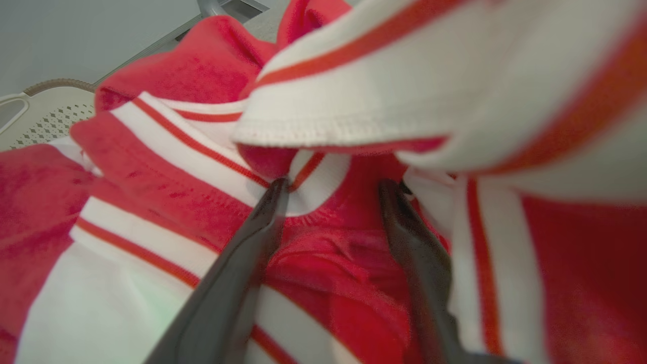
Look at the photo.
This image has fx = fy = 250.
(1) Quick check: how far is point (100, 58) from point (93, 12)?
A. 3.2 in
B. 1.4 in
C. 4.8 in
D. 2.1 in
Solution: A. 3.2 in
(2) Camera distance of point (429, 259)?
A. 5.7 in
B. 2.9 in
Solution: B. 2.9 in
(3) Please verify whether the lens is less than 28 in from point (92, 13).
A. Yes
B. No
Solution: A. Yes
